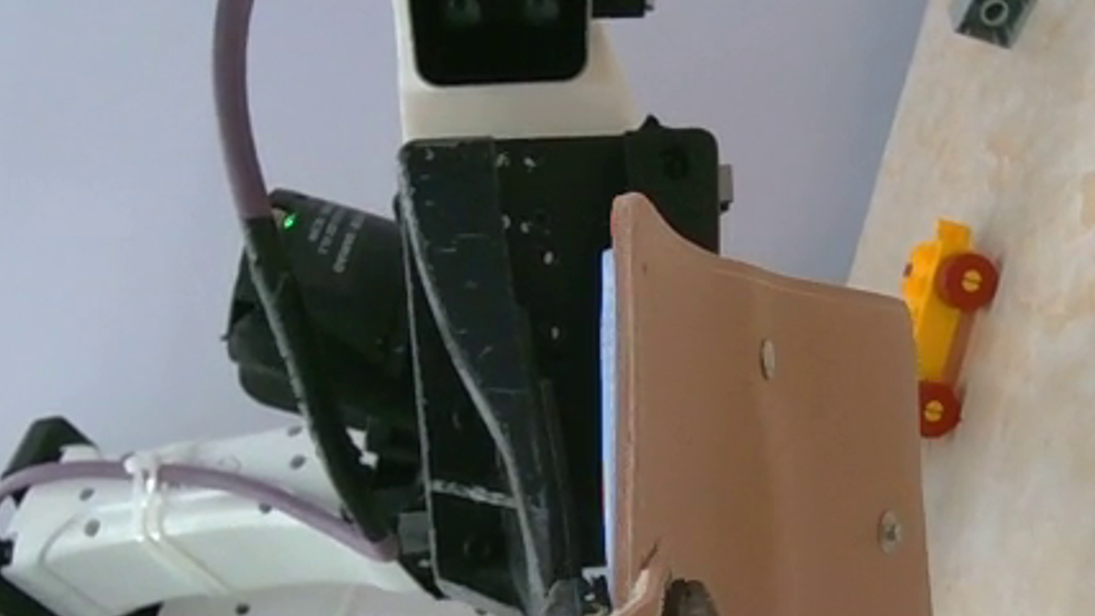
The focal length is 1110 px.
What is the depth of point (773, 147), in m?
0.807
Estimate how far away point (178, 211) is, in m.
0.771
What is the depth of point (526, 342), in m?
0.227
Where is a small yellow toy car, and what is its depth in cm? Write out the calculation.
Location: (947, 286)
Edges: (951, 222), (951, 432)
Size in pixels = 432 - 222 = 210 px
Actual size ≈ 10.3 cm
Distance from the camera = focal length × actual size / size in pixels = 1110 × 10.3 / 210 = 54.4 cm
